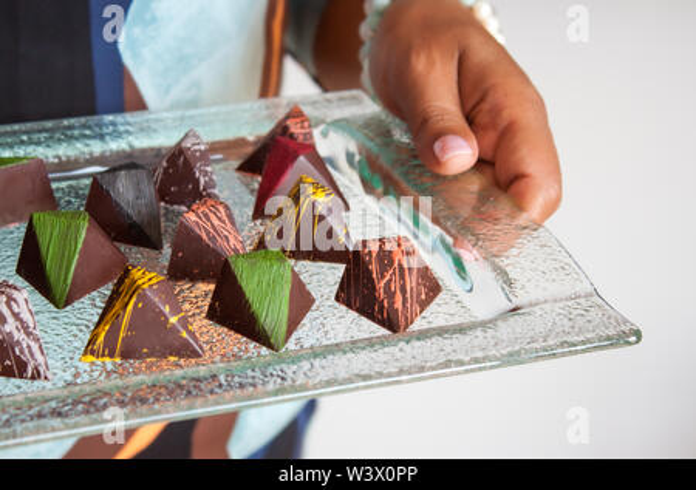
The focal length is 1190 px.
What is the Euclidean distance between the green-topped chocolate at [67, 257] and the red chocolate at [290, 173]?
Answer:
7 cm
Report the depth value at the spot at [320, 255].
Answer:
32 cm
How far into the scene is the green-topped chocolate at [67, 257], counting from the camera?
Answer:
31 cm
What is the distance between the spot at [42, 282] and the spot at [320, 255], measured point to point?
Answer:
7 cm
